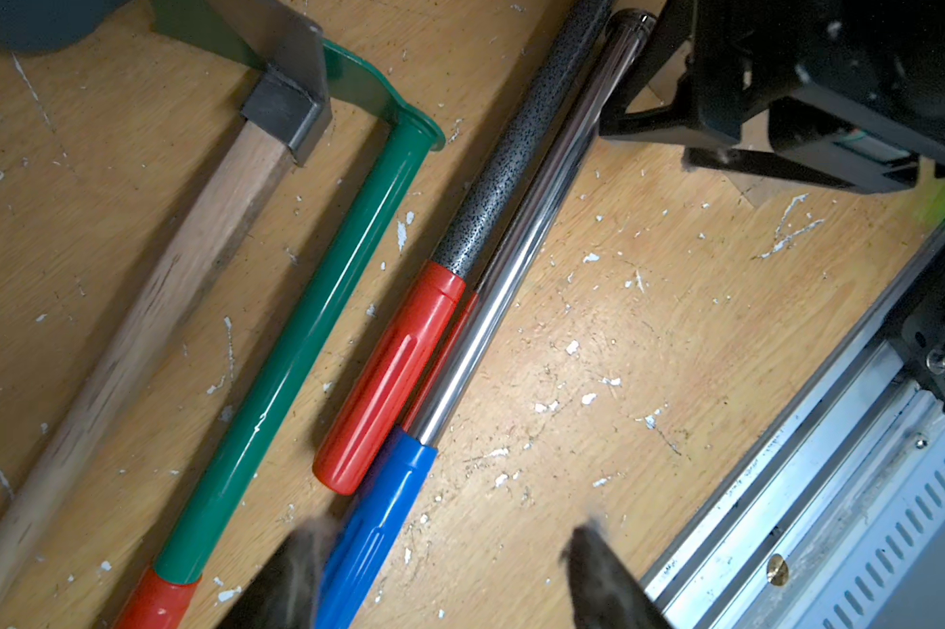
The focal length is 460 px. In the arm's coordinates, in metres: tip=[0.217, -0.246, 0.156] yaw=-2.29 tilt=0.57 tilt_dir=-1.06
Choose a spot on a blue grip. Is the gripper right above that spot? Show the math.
Blue grip: pixel (371, 542)
Spot straight below the gripper: (373, 419)
Gap right in the image ≈ 0.000 m
Gap up in the image ≈ -0.055 m
Image right, in the arm's axes = (cos(yaw), sin(yaw)) = (cos(-2.29), sin(-2.29)) = (-0.659, -0.752)
Image up, in the arm's axes = (-sin(yaw), cos(yaw)) = (0.752, -0.659)
Move = gap right × image right + gap up × image up = 0.000 × (-0.659, -0.752) + (-0.055) × (0.752, -0.659) = (-0.041, 0.036) m
New position = tip + move = (0.217, -0.246) + (-0.041, 0.036) = (0.176, -0.210) m
Distance to move = √((-0.041)² + 0.036²) = 0.055 m
Lined up (within 0.02 m)? 0.055 ≥ 0.02, so no
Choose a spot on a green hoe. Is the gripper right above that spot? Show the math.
Green hoe: pixel (323, 317)
Spot straight below the gripper: (373, 419)
Gap right in the image ≈ -0.023 m
Gap up in the image ≈ 0.045 m
Image right, in the arm's axes = (cos(yaw), sin(yaw)) = (cos(-2.29), sin(-2.29)) = (-0.659, -0.752)
Image up, in the arm's axes = (-sin(yaw), cos(yaw)) = (0.752, -0.659)
Move = gap right × image right + gap up × image up = -0.023 × (-0.659, -0.752) + 0.045 × (0.752, -0.659) = (0.049, -0.012) m
New position = tip + move = (0.217, -0.246) + (0.049, -0.012) = (0.266, -0.258) m
Distance to move = √(0.049² + (-0.012)²) = 0.050 m
Lined up (within 0.02 m)? 0.050 ≥ 0.02, so no
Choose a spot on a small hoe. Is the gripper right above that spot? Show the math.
Small hoe: pixel (533, 218)
Spot straight below the gripper: (373, 419)
Gap right in the image ≈ 0.083 m
Gap up in the image ≈ 0.094 m
Image right, in the arm's axes = (cos(yaw), sin(yaw)) = (cos(-2.29), sin(-2.29)) = (-0.659, -0.752)
Image up, in the arm's axes = (-sin(yaw), cos(yaw)) = (0.752, -0.659)
Move = gap right × image right + gap up × image up = 0.083 × (-0.659, -0.752) + 0.094 × (0.752, -0.659) = (0.016, -0.124) m
New position = tip + move = (0.217, -0.246) + (0.016, -0.124) = (0.233, -0.370) m
Distance to move = √(0.016² + (-0.124)²) = 0.125 m
Lined up (within 0.02 m)? 0.125 ≥ 0.02, so no
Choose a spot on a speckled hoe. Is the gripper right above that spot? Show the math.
Speckled hoe: pixel (528, 121)
Spot straight below the gripper: (373, 419)
Gap right in the image ≈ 0.078 m
Gap up in the image ≈ 0.139 m
Image right, in the arm's axes = (cos(yaw), sin(yaw)) = (cos(-2.29), sin(-2.29)) = (-0.659, -0.752)
Image up, in the arm's axes = (-sin(yaw), cos(yaw)) = (0.752, -0.659)
Move = gap right × image right + gap up × image up = 0.078 × (-0.659, -0.752) + 0.139 × (0.752, -0.659) = (0.053, -0.150) m
New position = tip + move = (0.217, -0.246) + (0.053, -0.150) = (0.270, -0.396) m
Distance to move = √(0.053² + (-0.150)²) = 0.159 m
Lined up (within 0.02 m)? 0.159 ≥ 0.02, so no
